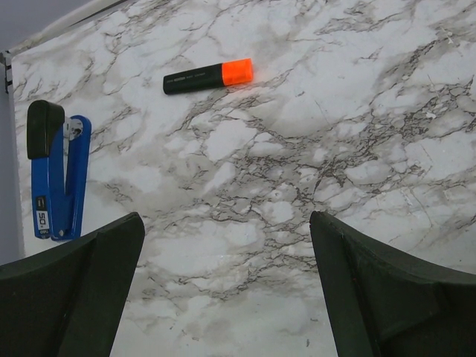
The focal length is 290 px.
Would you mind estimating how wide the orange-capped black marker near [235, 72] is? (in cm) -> 2.3
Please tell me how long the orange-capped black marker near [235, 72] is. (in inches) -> 4.1
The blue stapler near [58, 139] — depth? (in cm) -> 31.2
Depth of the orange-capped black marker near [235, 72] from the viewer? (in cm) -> 31.8
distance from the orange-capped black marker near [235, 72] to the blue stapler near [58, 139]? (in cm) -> 20.5
